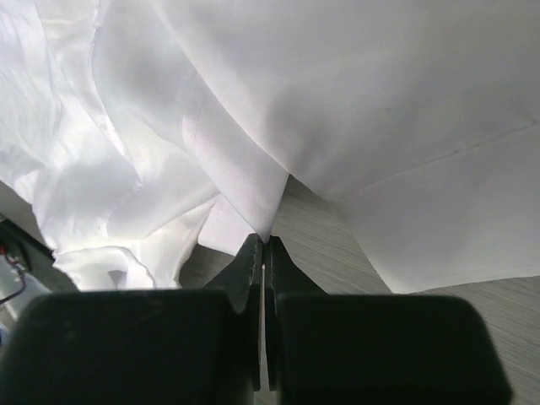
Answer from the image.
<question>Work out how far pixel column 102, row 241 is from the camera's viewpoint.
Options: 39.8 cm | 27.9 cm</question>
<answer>27.9 cm</answer>
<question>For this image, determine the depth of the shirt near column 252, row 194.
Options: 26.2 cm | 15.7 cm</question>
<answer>15.7 cm</answer>
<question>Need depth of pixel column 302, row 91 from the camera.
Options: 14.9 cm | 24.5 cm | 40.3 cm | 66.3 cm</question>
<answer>14.9 cm</answer>
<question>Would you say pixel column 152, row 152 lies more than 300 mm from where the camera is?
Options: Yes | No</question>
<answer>No</answer>
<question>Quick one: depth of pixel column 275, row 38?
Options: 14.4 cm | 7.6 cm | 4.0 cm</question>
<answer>14.4 cm</answer>
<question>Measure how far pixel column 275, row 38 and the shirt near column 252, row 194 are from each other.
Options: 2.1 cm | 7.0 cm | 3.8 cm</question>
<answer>7.0 cm</answer>
